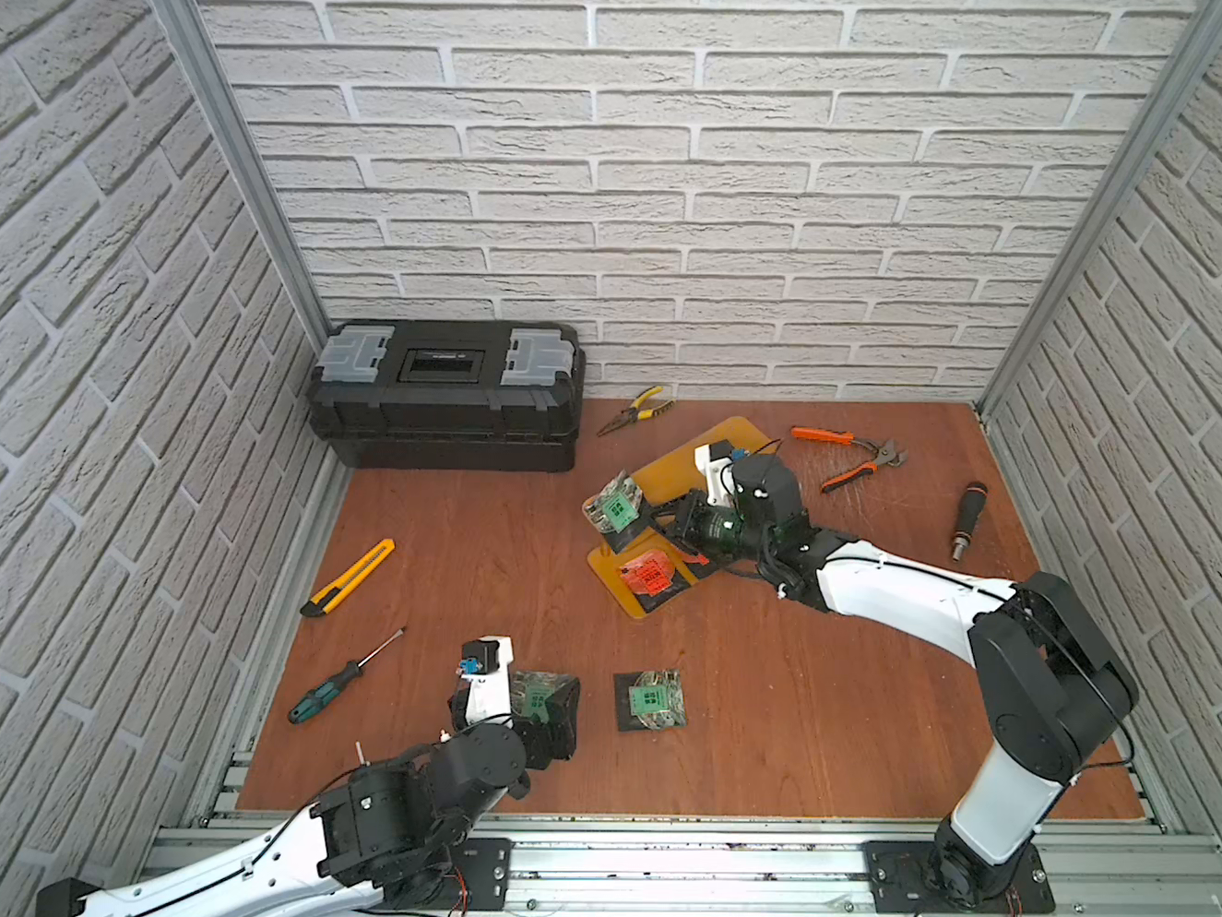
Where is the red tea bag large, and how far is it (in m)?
(650, 576), 0.988 m
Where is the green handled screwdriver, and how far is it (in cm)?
(317, 696), 86.2 cm
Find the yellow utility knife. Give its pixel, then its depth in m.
(323, 601), 0.957 m
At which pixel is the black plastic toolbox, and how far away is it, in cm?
(420, 398), 99.7 cm
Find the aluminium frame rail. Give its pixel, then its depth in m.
(753, 882), 0.769 m
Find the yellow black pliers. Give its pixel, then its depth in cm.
(632, 413), 120.3 cm
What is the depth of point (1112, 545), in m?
0.945
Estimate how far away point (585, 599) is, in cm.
98.5
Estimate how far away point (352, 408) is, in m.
1.006
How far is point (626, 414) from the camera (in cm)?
120.2
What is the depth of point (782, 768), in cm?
83.6
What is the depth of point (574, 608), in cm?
97.4
